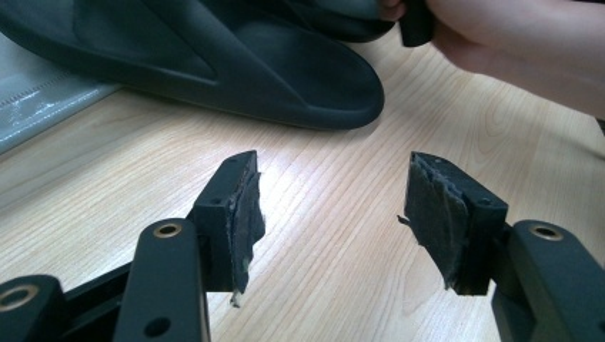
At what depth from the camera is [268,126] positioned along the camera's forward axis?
0.235m

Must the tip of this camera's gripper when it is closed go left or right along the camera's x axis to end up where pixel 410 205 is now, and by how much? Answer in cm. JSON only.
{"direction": "right", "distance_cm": 2.6}

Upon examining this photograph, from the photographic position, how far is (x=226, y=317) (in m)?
0.163

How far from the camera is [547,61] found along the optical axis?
8.08 inches

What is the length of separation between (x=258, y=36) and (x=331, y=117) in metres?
0.091

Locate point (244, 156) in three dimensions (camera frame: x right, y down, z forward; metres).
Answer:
(-0.019, -0.005, 0.100)

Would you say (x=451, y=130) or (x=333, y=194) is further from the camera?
(x=451, y=130)

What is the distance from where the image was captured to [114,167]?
0.188 metres

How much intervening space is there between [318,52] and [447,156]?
14.2cm

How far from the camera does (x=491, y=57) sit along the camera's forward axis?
0.717ft

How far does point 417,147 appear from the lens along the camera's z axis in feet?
0.867

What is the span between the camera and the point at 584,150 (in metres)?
0.330

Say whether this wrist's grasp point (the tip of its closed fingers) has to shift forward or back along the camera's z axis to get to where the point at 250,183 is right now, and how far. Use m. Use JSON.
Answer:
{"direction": "back", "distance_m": 0.020}

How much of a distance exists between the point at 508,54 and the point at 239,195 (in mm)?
225

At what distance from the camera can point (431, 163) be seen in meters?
0.094

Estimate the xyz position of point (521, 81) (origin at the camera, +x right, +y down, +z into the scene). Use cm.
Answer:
(16.0, -6.5, 22.5)

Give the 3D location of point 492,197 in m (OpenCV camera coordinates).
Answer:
(0.045, 0.006, 0.073)

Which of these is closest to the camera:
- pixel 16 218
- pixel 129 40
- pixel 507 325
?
pixel 507 325

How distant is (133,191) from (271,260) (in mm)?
92

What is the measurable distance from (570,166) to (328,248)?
0.922 feet

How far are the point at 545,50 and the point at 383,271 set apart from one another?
0.178 meters

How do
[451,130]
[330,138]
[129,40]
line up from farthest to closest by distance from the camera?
[451,130]
[330,138]
[129,40]

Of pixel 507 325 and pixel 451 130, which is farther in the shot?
pixel 451 130

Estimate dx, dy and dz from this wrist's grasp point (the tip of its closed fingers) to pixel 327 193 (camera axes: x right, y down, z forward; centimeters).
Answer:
(0.8, 1.3, 10.6)

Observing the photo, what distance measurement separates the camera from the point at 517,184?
0.900 ft

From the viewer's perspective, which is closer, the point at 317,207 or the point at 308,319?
the point at 308,319

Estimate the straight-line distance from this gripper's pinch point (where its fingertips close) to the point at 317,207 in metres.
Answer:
0.101
